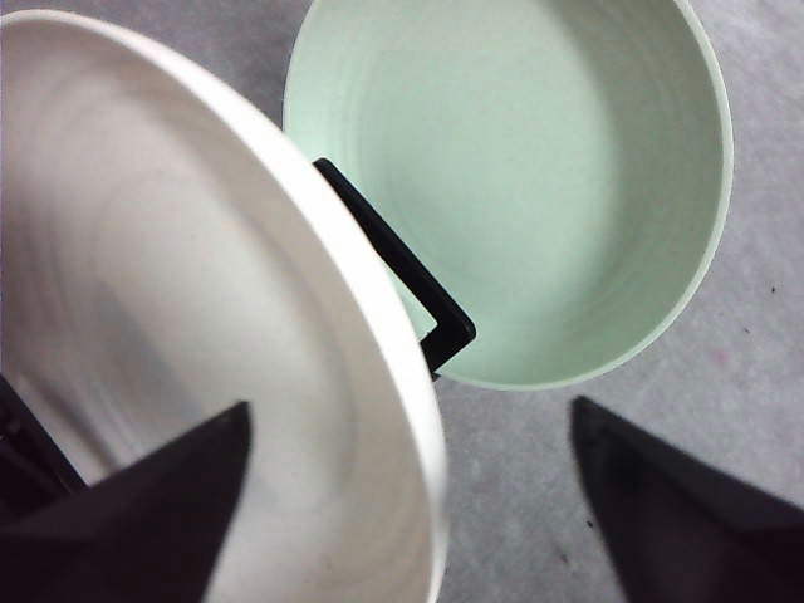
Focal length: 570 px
Input: Regarding the picture, is the green plate seen at x=528, y=176 down or up from the black rack prong seen at x=402, y=269?
Output: up
Input: Move the yellow plate seen at x=253, y=378, not the camera: which way, horizontally, gets it centred in the image?
Output: right
Input: From the black rack prong seen at x=402, y=269, in which camera directions and by how much does the yellow plate seen at x=253, y=378 lie? Left/right, up/down, forward/back please.
Output: 0.040 m left, then 0.036 m down, then 0.094 m back
Input: Would the green plate seen at x=528, y=176 need to move right or left in this photo to end up aligned with the gripper?
Output: left
Input: Which is it for the green plate seen at x=528, y=176 to reach the yellow plate seen at x=253, y=378: farther from the camera, or closer to it?
Output: closer
